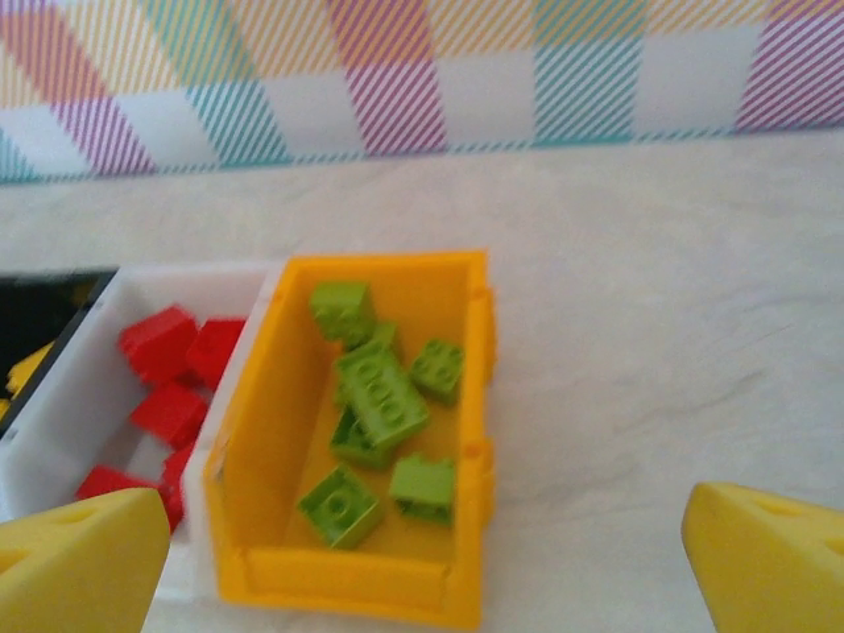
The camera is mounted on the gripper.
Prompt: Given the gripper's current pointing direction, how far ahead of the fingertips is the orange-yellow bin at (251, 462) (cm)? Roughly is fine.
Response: That'd be 12 cm.

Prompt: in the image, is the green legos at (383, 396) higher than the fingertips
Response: Yes.

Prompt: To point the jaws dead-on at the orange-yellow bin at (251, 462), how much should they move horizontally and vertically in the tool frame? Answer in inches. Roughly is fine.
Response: Move the gripper 3 in to the left and 4 in down.

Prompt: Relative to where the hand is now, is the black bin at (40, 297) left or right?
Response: Left, no doubt.

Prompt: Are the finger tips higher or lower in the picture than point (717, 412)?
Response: The finger tips are lower in the picture.

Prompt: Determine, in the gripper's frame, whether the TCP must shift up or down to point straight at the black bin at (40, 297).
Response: For pointing at the black bin at (40, 297), the required vertical shift in the gripper's frame is down.

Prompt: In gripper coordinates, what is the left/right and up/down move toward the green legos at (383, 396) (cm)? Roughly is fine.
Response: To line the gripper up with the green legos at (383, 396) in its own frame, it should move 2 cm to the left and 9 cm down.

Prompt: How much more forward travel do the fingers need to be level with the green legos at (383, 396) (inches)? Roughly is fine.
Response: About 7 in.

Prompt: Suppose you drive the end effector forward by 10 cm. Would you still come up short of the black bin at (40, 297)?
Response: yes

